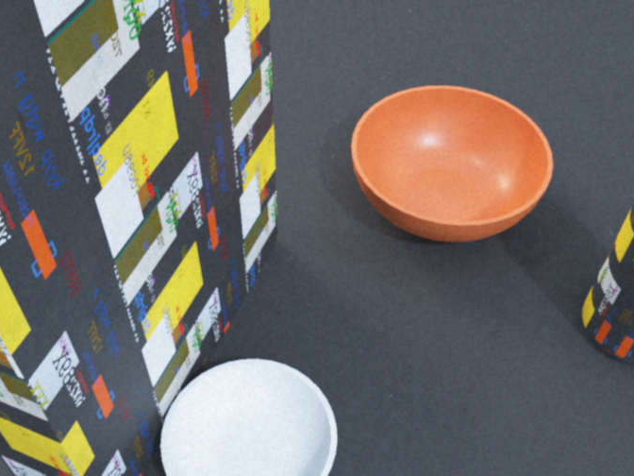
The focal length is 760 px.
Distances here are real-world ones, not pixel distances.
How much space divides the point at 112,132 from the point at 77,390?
111 mm

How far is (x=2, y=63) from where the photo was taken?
0.21 meters

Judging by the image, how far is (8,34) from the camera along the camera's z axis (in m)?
0.21

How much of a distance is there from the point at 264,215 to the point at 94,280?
0.19m

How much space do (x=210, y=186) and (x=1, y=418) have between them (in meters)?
0.14

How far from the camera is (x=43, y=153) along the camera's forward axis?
0.24 metres

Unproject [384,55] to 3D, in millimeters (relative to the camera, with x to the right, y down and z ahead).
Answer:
(59, -160, 665)

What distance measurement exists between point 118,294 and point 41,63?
0.400 feet

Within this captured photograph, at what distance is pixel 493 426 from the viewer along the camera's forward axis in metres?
0.44

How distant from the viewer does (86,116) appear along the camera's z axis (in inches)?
10.29

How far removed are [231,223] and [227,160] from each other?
1.86 inches

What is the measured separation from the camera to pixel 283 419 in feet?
1.44

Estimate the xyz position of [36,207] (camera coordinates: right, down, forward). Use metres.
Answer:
(-0.093, -0.010, 0.250)

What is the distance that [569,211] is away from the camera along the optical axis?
1.809 feet

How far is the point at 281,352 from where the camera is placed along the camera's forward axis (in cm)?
47.2

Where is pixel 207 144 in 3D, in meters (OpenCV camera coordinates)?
(-0.053, -0.045, 0.365)

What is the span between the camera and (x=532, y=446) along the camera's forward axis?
0.43 meters
